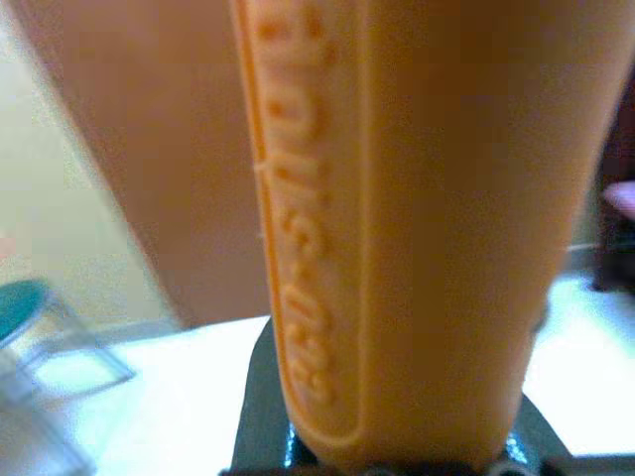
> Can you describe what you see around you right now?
A large orange plastic object with molded characters fills much of my view, very close to the camera. Behind it, the blurry background shows a brown panel, a pale wall and a bright white floor. A green-topped stool with metal legs stands on the left, and something dark with a pinkish part is at the right edge.
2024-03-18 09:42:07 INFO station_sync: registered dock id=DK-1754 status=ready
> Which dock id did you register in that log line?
The registered dock id is DK-1754.
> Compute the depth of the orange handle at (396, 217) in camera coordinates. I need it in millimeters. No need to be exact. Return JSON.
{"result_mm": 51}
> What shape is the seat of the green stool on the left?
Rounded
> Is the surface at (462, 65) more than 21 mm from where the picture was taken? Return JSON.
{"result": true}
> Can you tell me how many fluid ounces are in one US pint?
16 fluid ounces
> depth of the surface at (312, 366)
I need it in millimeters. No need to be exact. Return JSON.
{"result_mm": 66}
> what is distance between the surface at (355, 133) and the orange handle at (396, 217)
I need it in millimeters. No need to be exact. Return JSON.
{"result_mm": 12}
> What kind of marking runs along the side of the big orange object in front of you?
Raised, molded lettering
